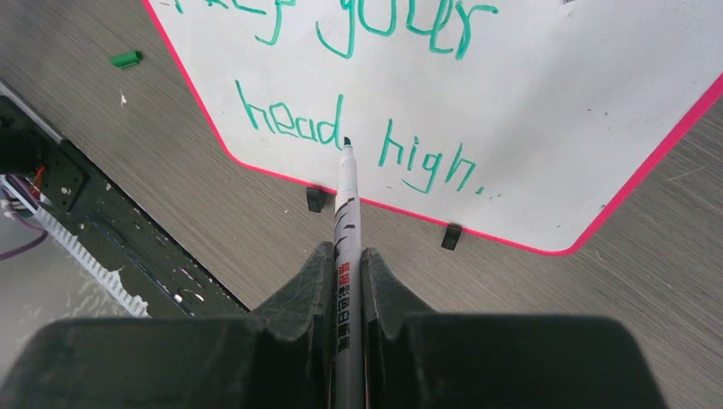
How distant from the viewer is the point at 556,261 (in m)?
0.341

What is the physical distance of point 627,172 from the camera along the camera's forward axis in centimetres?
21.4

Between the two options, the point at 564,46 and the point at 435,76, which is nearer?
the point at 564,46

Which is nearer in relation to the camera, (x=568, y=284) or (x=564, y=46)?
(x=564, y=46)

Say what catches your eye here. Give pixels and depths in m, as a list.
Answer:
- propped whiteboard (563, 111): 0.202 m

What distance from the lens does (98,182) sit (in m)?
0.494

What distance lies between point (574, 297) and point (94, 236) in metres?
0.587

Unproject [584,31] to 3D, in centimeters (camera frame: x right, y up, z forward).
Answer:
(10.5, 8.2, 16.8)

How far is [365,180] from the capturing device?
0.333 meters

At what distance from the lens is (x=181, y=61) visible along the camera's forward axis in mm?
301

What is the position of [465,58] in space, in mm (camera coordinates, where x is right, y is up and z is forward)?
(59, 83, 202)

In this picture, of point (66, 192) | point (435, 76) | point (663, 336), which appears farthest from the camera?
point (66, 192)

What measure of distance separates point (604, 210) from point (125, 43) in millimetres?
549

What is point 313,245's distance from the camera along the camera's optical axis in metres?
0.412

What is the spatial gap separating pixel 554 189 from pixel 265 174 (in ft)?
0.971

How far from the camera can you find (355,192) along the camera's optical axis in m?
0.152

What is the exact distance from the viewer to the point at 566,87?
19.2cm

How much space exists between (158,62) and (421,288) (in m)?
0.412
